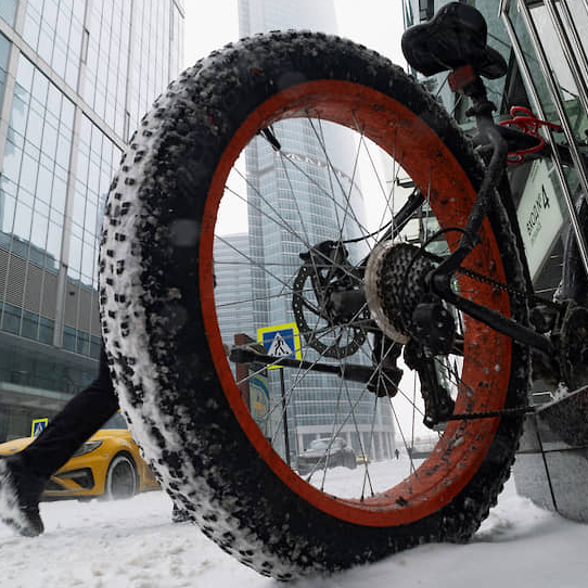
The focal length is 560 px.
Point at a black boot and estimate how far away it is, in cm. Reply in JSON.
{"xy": [17, 495], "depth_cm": 191.1}
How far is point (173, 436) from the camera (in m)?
0.95
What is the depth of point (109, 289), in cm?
99.0
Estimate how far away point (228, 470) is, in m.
0.97
